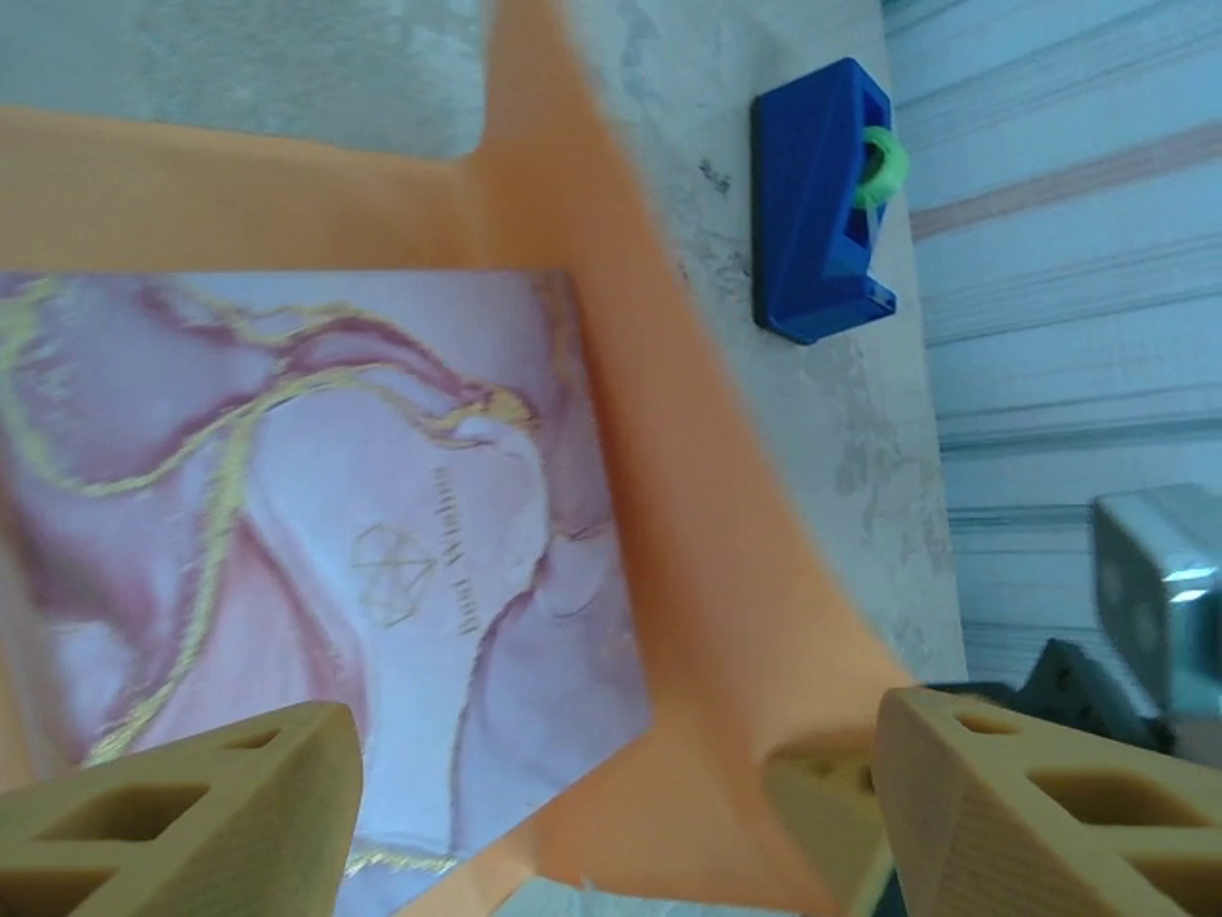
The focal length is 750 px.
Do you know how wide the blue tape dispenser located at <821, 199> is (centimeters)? About 8.1 cm.
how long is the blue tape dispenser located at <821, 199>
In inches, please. That's around 6.2 in.
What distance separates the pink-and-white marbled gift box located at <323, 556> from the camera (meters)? Close to 0.166 m.
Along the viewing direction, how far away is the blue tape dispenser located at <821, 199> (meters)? I'd say 0.428 m.
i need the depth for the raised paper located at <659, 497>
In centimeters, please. Roughly 22.4 cm.
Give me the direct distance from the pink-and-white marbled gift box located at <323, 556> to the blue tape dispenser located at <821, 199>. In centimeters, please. I'd say 36.5 cm.
